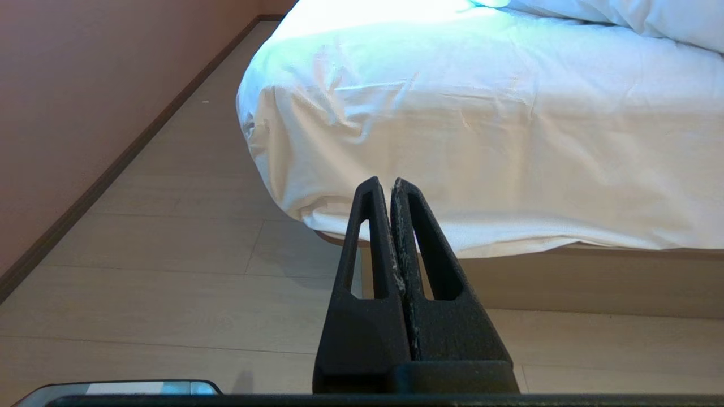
Operator: How far are the spot at pixel (86, 201) and the spot at pixel (453, 185) from each other? Measure in mm. No need to be exact. Format: JSON
Robot: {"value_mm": 1125}
Operator: How far are the spot at pixel (215, 137) and the spot at pixel (611, 117) from each other? Measure in mm. No need to be exact. Format: JSON
Robot: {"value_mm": 1292}
Operator: How far are the spot at pixel (108, 20) and the spot at pixel (361, 95) from each other? Measure in mm. No need to be exact. Format: JSON
Robot: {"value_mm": 1153}
